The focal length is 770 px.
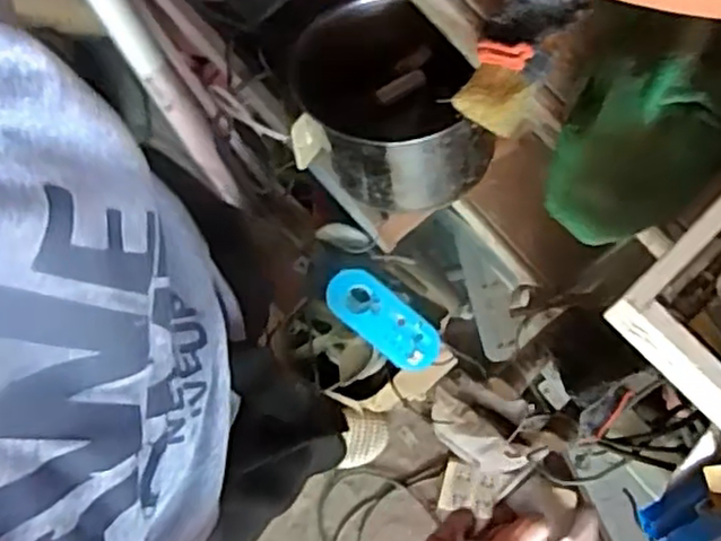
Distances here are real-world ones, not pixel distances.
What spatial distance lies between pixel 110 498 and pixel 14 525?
4.7cm

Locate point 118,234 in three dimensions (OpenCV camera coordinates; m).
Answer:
(-0.082, -0.012, 0.287)

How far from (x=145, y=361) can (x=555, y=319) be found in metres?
0.472

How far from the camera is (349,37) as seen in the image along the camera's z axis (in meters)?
0.795

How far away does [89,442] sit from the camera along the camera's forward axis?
294 millimetres

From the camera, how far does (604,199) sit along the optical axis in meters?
0.485

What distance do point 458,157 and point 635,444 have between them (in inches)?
12.43

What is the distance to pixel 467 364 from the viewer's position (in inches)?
49.80

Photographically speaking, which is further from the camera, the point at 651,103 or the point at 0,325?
the point at 651,103

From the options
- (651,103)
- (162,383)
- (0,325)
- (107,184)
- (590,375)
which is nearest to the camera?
(0,325)

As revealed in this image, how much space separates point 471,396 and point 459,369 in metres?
0.050

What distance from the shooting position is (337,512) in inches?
52.47

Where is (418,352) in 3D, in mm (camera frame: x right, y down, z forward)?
(91, 121, 1126)

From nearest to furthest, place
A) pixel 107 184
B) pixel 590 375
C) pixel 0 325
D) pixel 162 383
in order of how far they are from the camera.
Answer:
pixel 0 325 < pixel 107 184 < pixel 162 383 < pixel 590 375

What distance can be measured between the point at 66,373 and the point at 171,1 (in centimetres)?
72.3

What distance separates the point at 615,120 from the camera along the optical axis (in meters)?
0.467

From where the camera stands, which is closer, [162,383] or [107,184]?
[107,184]

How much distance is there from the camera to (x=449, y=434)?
49.29 inches

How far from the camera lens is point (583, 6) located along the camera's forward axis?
0.495 meters

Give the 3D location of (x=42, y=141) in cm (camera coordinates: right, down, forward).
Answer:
(-9.3, -3.8, 25.1)

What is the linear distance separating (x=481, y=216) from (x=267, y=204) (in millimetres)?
425

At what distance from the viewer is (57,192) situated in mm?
253
